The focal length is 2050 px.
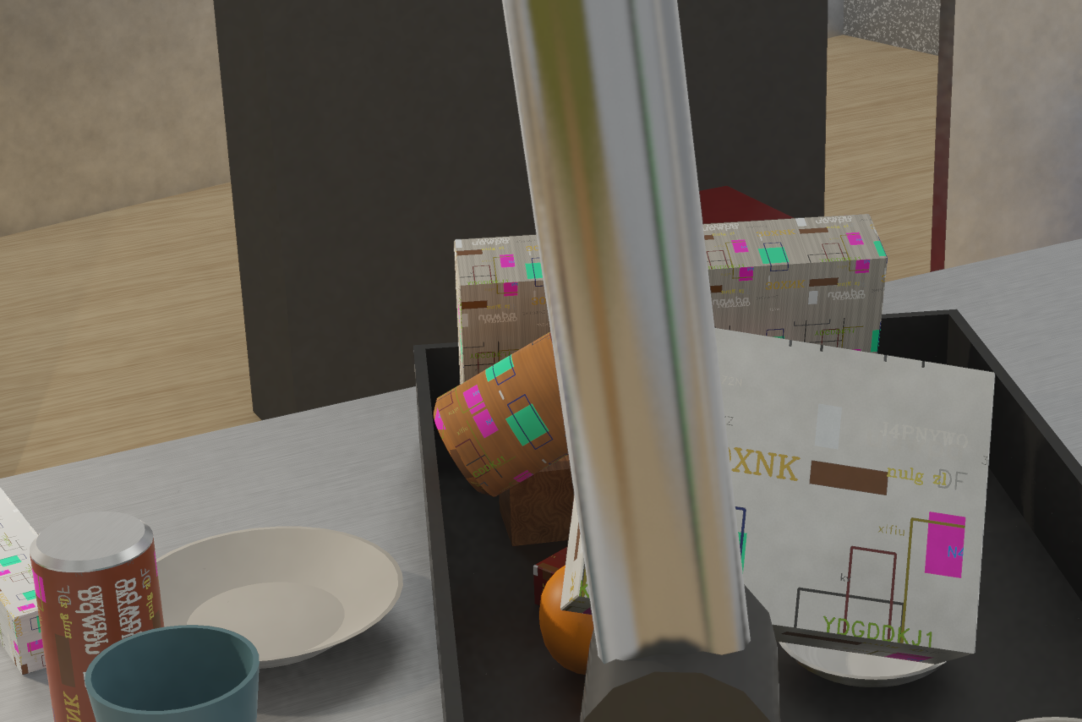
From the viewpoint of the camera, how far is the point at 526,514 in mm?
1330

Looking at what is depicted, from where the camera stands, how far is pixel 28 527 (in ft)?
4.290

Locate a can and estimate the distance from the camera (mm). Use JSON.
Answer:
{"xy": [91, 598], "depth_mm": 1086}

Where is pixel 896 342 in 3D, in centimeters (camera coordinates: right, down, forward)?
(26.1, -1.3, 150.2)

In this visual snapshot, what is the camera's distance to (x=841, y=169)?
4.145 m

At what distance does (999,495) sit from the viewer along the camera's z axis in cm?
138.0

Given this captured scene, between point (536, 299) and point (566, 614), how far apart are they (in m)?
0.258

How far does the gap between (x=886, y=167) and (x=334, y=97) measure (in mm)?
1691

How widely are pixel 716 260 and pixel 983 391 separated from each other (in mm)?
269

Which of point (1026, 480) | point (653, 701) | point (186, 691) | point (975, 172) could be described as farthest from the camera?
point (975, 172)

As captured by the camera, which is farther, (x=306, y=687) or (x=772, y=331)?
(x=772, y=331)

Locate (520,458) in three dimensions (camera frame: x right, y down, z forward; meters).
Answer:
(-0.013, 0.060, 1.266)

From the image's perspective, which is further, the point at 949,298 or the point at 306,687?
the point at 949,298

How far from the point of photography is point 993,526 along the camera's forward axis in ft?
4.393

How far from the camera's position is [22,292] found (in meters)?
3.640

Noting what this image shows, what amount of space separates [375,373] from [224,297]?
730 millimetres

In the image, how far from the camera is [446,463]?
145.9 cm

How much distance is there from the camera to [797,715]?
3.728 ft
